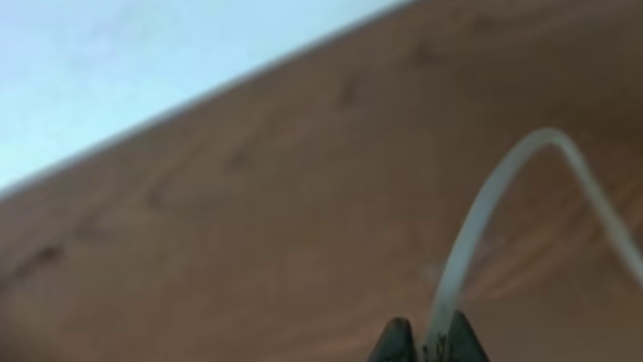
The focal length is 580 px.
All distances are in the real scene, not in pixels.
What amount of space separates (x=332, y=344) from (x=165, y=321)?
0.593ft

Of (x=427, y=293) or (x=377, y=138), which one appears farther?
(x=377, y=138)

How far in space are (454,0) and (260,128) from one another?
25.9 centimetres

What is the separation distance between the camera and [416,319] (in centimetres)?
51.0

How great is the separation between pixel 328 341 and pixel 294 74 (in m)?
0.305

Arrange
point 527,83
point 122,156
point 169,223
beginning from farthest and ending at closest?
point 122,156
point 169,223
point 527,83

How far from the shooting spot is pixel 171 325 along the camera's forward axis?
607 millimetres

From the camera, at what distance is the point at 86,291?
66.5cm

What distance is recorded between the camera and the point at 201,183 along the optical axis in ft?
2.180

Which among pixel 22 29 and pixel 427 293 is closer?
pixel 427 293

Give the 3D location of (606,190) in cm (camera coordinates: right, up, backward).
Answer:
(25.3, -0.9, -48.6)

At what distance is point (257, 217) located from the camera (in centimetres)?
61.9

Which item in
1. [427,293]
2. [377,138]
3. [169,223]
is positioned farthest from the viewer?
[169,223]

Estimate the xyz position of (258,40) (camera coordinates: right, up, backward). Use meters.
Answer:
(-0.068, 0.158, -0.663)

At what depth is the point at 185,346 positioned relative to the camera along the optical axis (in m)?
0.591

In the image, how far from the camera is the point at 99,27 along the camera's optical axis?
0.602 m

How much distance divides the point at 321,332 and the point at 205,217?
18.8 centimetres

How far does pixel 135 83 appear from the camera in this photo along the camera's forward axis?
0.675m

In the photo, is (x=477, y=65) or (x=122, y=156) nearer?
(x=477, y=65)

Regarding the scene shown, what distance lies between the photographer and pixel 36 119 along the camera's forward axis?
690mm

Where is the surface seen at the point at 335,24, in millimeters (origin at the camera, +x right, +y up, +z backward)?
(18, 180, -667)

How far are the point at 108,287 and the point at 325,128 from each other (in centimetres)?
28.3

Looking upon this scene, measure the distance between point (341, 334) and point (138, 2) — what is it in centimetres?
37.0
